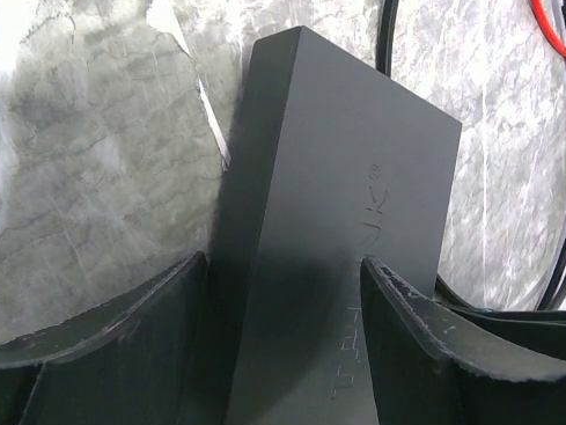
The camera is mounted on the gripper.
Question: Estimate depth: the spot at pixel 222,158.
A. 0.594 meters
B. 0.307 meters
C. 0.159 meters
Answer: C

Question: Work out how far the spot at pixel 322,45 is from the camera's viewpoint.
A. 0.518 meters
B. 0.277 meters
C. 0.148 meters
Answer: C

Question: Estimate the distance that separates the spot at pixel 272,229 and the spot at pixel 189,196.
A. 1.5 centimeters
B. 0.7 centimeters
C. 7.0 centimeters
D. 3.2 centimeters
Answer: D

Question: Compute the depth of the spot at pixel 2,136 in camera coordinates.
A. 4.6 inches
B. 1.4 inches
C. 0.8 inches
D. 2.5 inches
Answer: A

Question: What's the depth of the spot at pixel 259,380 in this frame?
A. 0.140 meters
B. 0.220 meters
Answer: A

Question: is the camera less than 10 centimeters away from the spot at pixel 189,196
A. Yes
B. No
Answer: B

